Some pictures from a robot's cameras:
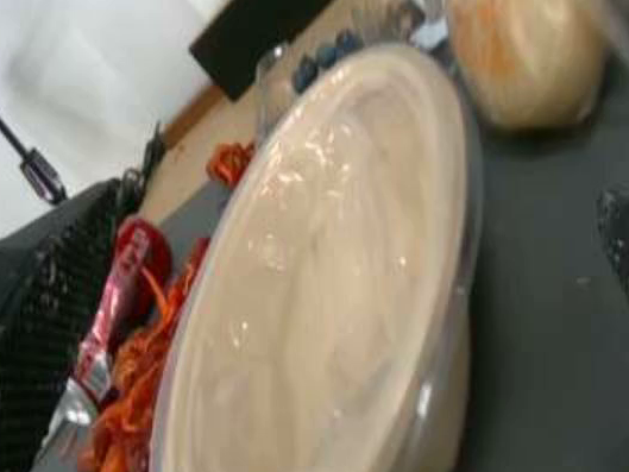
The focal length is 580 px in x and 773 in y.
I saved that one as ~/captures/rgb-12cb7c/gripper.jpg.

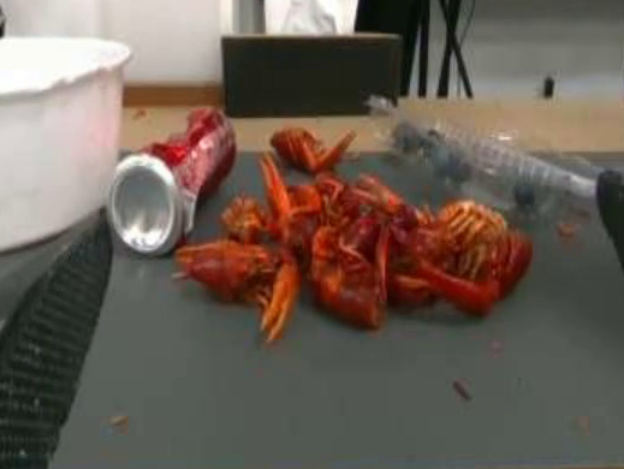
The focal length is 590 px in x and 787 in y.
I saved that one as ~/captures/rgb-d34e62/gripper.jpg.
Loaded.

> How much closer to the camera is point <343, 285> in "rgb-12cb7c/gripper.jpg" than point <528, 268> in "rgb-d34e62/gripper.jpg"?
6.0 inches
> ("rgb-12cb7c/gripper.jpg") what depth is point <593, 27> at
~9.3 inches
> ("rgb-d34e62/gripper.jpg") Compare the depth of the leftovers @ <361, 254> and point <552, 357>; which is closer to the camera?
point <552, 357>
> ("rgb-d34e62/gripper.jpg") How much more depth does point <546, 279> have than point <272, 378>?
~3.6 inches
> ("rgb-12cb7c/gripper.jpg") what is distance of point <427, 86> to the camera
~9.3 inches
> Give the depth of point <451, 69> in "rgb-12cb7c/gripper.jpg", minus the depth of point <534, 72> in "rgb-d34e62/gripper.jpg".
-96.8 inches
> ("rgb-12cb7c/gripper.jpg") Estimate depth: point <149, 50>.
~31.5 inches
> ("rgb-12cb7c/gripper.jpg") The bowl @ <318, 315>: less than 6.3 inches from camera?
no
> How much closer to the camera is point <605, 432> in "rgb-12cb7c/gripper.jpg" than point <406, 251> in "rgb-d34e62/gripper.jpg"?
7.5 inches
